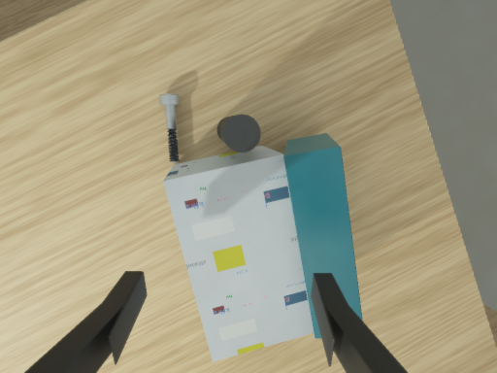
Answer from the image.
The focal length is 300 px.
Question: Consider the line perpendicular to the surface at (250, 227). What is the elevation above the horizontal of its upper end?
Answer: 90 degrees

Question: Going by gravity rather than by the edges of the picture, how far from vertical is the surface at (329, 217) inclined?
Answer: 72 degrees

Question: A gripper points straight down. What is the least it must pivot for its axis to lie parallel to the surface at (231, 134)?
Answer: 90 degrees

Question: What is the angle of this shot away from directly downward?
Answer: 15 degrees

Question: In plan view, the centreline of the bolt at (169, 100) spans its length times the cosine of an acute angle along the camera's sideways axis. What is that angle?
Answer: 89 degrees

